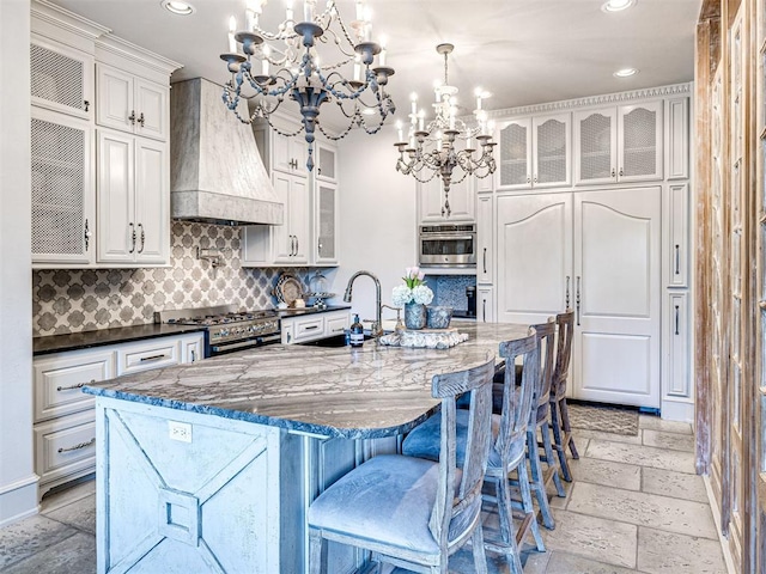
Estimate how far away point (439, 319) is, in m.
3.16
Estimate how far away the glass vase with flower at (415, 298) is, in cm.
297.7
